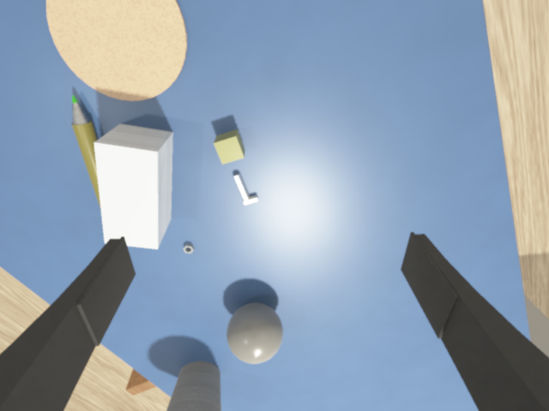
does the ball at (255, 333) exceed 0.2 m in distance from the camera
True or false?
True.

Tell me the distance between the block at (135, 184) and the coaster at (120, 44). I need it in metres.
0.108 m.

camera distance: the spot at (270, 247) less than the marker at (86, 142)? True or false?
False.

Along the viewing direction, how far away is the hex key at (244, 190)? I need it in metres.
0.305 m.

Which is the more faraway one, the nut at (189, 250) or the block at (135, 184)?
The nut.

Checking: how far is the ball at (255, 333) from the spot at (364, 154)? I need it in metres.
0.220 m.

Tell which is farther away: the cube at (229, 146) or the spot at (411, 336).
The spot at (411, 336).

